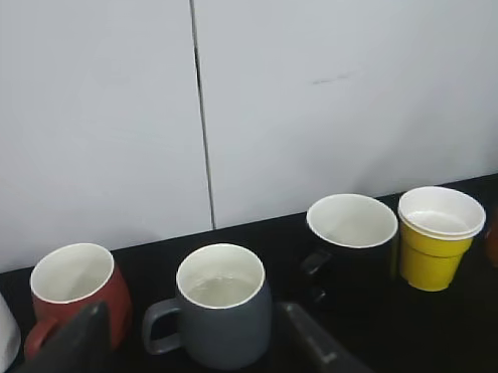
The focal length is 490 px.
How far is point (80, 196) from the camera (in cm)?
57.1
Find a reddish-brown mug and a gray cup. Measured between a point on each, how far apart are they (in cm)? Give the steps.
Reddish-brown mug: pixel (78, 275), depth ≈ 50.8 cm
Gray cup: pixel (234, 294), depth ≈ 48.2 cm
Difference across the image ≈ 15.7 cm
Depth difference = 50.8 - 48.2 = 2.6 cm
Straight-line distance = √(difference across the image² + depth difference²) = √(15.7² + 2.6²) = 15.9 cm
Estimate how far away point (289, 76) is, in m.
0.533
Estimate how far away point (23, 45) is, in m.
0.472
